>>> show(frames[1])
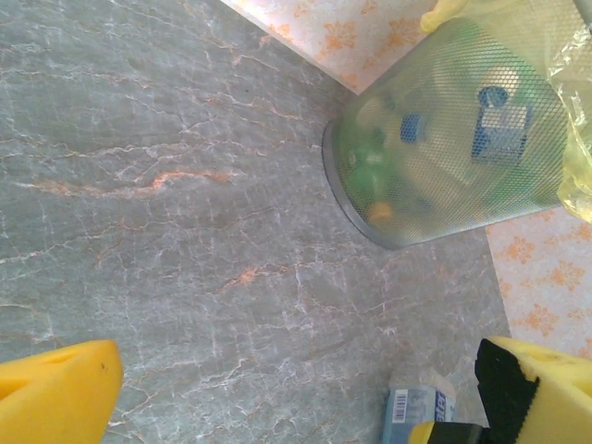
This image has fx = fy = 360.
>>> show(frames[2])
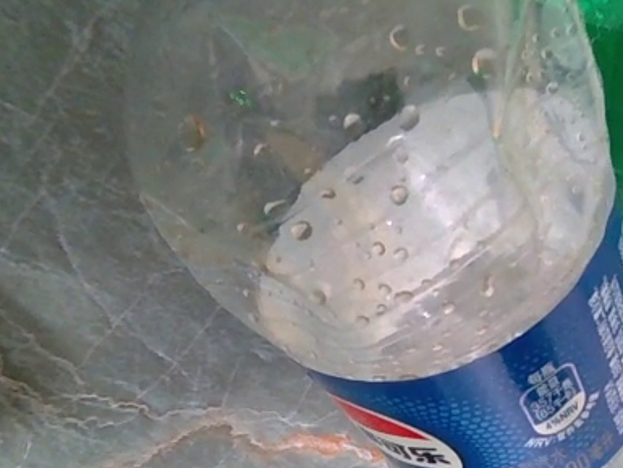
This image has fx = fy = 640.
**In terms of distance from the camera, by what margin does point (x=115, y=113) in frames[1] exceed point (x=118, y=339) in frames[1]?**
around 2.2 inches

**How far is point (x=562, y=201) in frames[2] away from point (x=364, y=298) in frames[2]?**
around 1.0 inches

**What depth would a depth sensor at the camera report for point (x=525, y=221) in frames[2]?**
around 2.7 inches

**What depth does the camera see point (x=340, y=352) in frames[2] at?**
around 3.0 inches

